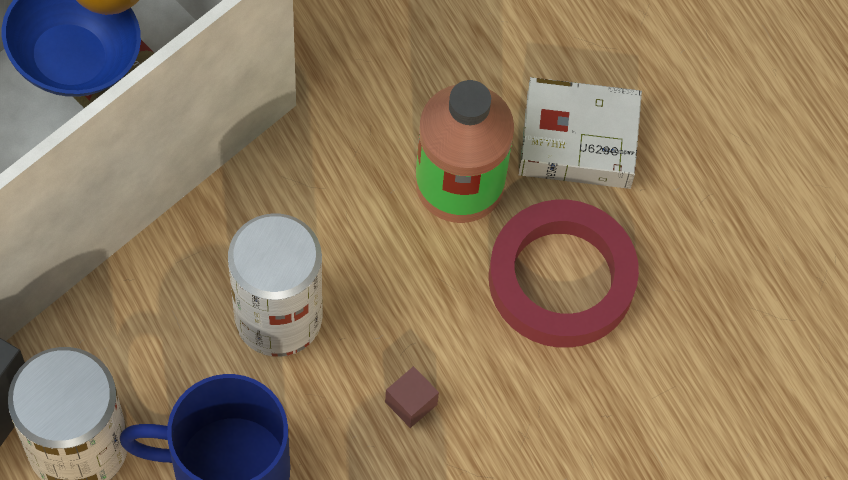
Estimate the distance from the camera to the can at (276, 284). Answer in m. Tell me briefly.

It's roughly 1.53 m from the lens.

Camera distance of the box at (580, 133), in m? Tell me briefly.

Estimated at 1.70 m.

Camera distance of the spot at pixel (25, 39), in m? Tell me briefly.

Roughly 1.62 m from the viewpoint.

Where along the depth axis is the spot at pixel (680, 355), counting from the camera, in m? Tell me briefly.

Close to 1.66 m.

Please tell me the depth of the mug at (220, 432) as seen from the camera. Answer in m. Tell me briefly.

The mug at (220, 432) sits about 1.61 m away.

